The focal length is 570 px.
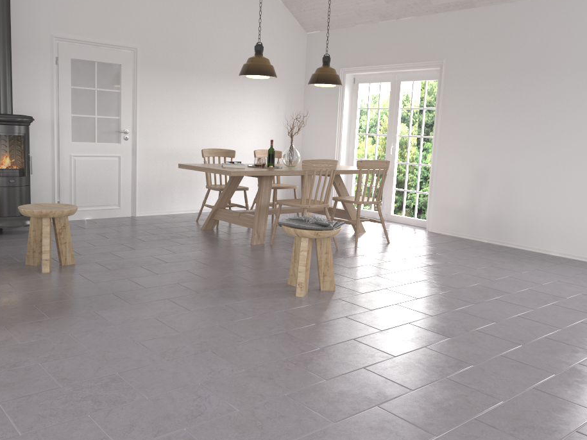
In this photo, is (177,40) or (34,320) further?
(177,40)

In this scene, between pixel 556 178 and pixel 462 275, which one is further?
pixel 556 178

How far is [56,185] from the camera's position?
647 centimetres

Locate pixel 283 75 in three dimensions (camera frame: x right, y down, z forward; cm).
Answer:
(-14, -214, 840)

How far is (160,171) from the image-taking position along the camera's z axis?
7.30 metres

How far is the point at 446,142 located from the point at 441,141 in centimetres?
8

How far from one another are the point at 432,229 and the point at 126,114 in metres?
4.02

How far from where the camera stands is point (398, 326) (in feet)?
11.4

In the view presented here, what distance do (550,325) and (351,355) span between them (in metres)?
1.49

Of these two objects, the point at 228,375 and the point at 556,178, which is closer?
the point at 228,375

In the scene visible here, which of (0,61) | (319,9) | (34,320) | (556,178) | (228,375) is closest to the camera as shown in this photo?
(228,375)

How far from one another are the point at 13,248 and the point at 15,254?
0.91 feet

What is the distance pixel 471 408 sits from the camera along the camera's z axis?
246 centimetres

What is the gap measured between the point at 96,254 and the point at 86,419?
295 centimetres

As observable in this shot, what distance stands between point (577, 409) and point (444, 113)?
4.89 metres

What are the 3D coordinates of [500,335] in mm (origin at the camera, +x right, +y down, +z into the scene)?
(1226, 688, 3403)

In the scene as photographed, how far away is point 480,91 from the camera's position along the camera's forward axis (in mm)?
6494

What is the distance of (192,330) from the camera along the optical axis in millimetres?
3226

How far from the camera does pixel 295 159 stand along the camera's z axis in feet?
21.1

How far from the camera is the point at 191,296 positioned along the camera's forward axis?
3.86 metres

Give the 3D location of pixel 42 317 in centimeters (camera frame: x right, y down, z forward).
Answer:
(-146, 57, 330)

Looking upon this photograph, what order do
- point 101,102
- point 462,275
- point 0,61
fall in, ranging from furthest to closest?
point 101,102, point 0,61, point 462,275

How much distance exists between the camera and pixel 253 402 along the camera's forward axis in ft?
7.88
